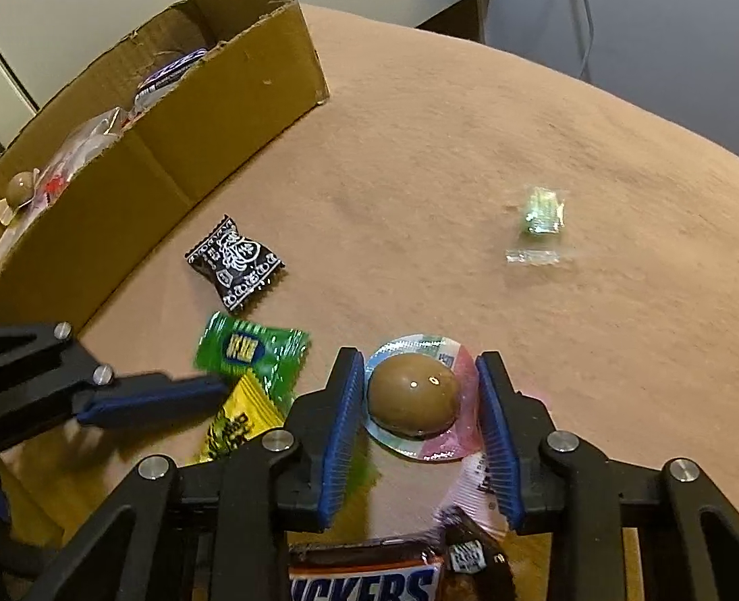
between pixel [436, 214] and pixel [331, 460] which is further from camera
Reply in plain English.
I think pixel [436, 214].
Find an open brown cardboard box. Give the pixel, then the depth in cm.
[155, 154], 15.9cm
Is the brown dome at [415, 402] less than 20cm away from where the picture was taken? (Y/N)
Y.
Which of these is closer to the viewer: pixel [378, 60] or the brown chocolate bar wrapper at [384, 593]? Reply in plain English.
Pretty sure it's the brown chocolate bar wrapper at [384, 593].
